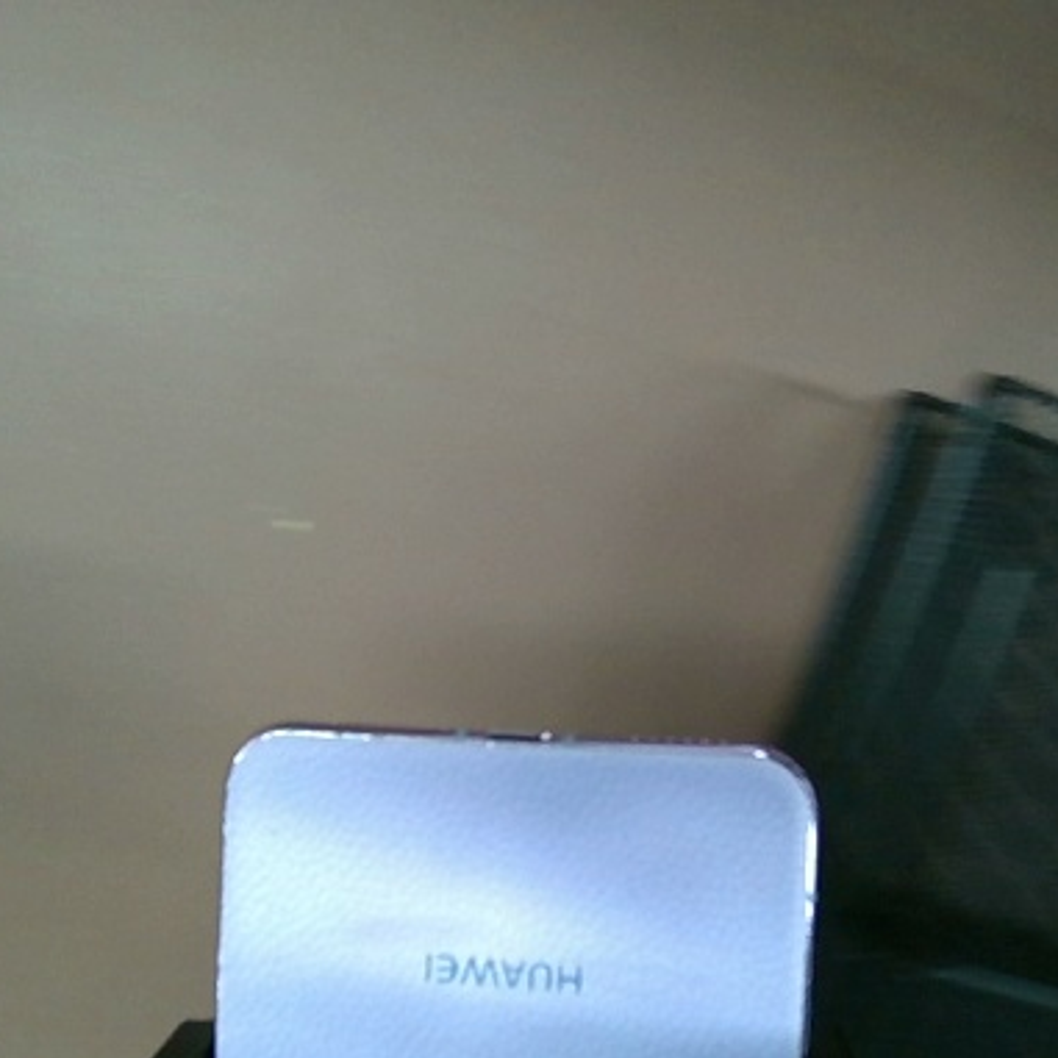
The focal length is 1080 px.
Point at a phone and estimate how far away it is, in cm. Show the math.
Pixel: (517, 959)
Edges: (218, 1028), (801, 1050)
Apparent span = √((801 - 218)² + (1050 - 1028)²) = 583 px
Actual span ≈ 7.6 cm
Distance from the camera = focal length · actual span / apparent span = 1080 · 7.6 / 583 = 14.1 cm
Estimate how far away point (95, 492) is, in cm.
34.3
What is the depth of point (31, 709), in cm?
35.4
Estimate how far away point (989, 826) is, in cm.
38.8
